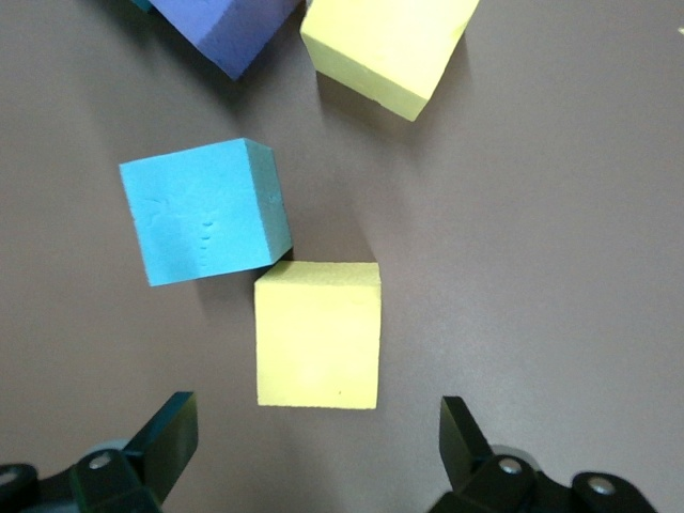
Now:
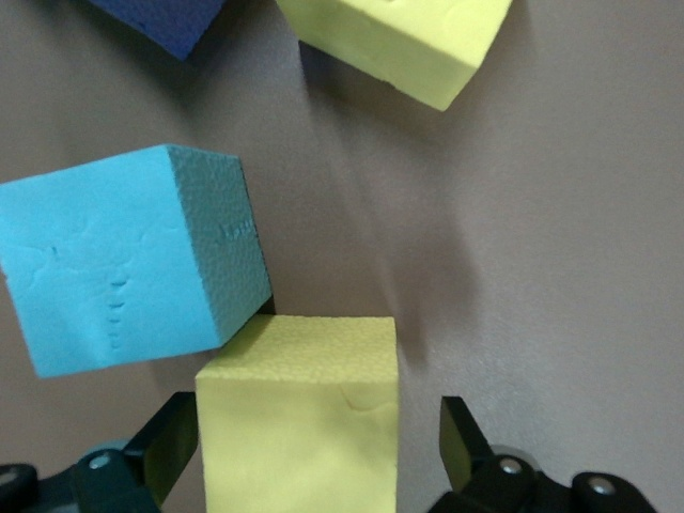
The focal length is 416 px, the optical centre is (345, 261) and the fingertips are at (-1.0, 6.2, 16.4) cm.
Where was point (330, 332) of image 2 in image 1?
[335, 268]
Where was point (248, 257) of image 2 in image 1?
[280, 216]
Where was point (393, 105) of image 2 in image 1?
[379, 116]
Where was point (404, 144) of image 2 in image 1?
[386, 143]
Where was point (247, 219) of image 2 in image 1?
[278, 191]
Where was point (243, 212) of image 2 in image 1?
[276, 185]
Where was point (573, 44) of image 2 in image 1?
[498, 81]
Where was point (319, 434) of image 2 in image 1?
[333, 319]
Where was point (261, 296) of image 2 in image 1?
[287, 243]
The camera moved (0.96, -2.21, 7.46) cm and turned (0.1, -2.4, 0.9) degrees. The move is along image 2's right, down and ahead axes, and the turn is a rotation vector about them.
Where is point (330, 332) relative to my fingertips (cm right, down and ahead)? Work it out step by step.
In image 1: (335, 268)
Lens distortion: small
Without the rotation = (335, 268) rotated by (-0.1, 2.4, -0.9) degrees = (353, 269)
Disparity in y = 269 - 332 = -63 px
Pixels from centre = 269 - 261 = 8 px
Depth = (focal length * move down - pixels from centre * move ahead) / disparity = (416 * (-2.21) - 8 * 7.46) / (-63) = (-919.36 - 59.68) / (-63) = -979.04 / (-63) = 15.5 cm
Right of the camera = (x - centre x) * depth / focal length = (330 - 345) * 15.5 / 416 = -0.6 cm
Down from the camera = (y - centre y) * depth / focal length = (332 - 261) * 15.5 / 416 = 2.6 cm
From the fingertips = (right, down, depth) - fingertips = (-0.6, 2.6, 15.5) - (-1.0, 6.2, 16.4) = (0.4, -3.6, -0.9) cm
Between the fingers? no
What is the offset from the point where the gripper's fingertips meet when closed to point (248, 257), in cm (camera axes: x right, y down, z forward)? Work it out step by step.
In image 1: (280, 216)
Lens distortion: small
Without the rotation = (280, 216) rotated by (-0.1, 2.4, -0.9) degrees = (297, 218)
Disparity in x = 297 - 248 = 49 px
Pixels from centre = 297 - 345 = -48 px
Depth = (focal length * move right - pixels from centre * move ahead) / disparity = (416 * 0.96 - (-48) * 7.46) / 49 = (399.36 - (-358.08)) / 49 = 757.44 / 49 = 15.5 cm
Right of the camera = (x - centre x) * depth / focal length = (248 - 345) * 15.5 / 416 = -3.6 cm
Down from the camera = (y - centre y) * depth / focal length = (257 - 261) * 15.5 / 416 = -0.1 cm
From the fingertips = (right, down, depth) - fingertips = (-3.6, -0.1, 15.5) - (-1.0, 6.2, 16.4) = (-2.6, -6.3, -0.9) cm
Between the fingers? no
